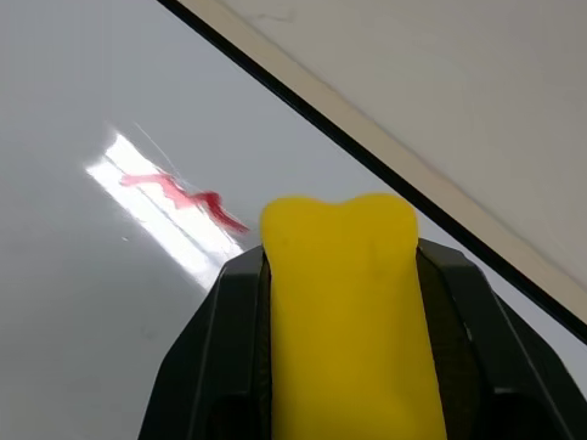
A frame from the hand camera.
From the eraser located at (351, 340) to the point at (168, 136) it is 82 millimetres.
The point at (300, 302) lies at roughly 88 millimetres from the camera.
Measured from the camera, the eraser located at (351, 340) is 84 millimetres away.
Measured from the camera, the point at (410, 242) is 96 millimetres away.
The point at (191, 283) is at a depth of 125 millimetres.
